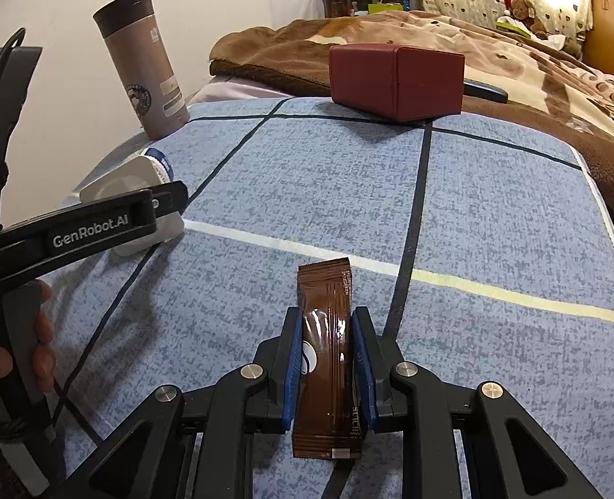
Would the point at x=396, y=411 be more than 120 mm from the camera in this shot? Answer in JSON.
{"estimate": false}
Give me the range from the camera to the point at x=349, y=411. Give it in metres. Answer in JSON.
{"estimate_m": 0.095}
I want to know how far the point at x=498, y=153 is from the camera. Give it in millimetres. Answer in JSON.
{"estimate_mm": 183}
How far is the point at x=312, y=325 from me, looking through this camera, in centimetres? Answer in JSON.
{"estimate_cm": 11.7}
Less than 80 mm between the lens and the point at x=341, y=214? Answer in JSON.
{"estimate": false}
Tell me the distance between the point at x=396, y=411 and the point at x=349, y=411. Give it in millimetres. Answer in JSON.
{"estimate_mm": 36}
